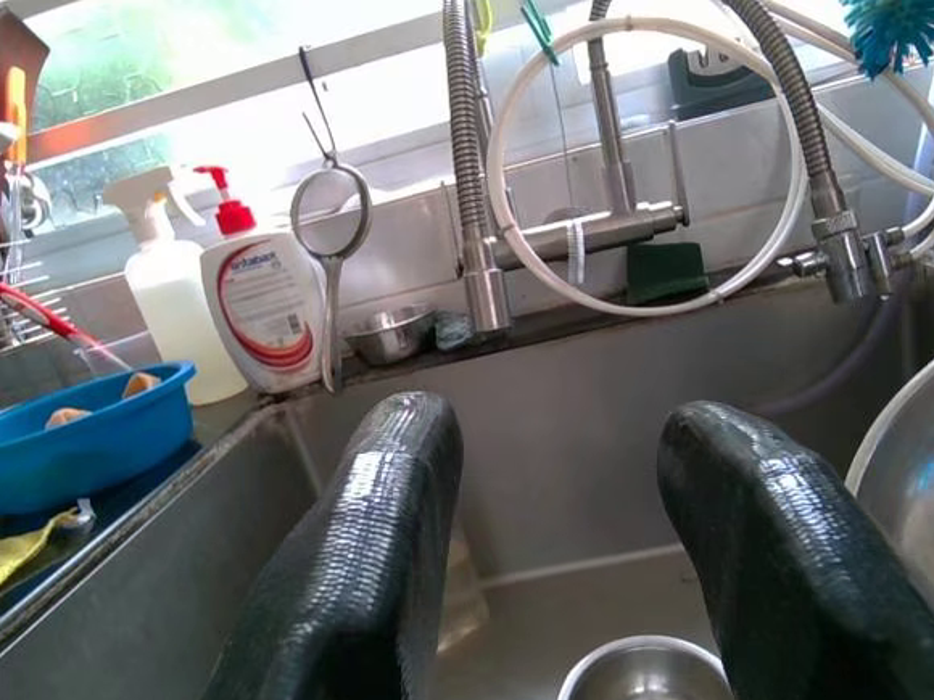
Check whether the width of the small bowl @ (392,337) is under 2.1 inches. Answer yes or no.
No
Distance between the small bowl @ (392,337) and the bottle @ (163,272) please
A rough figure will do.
8 inches
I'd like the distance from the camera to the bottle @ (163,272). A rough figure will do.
About 21 inches.
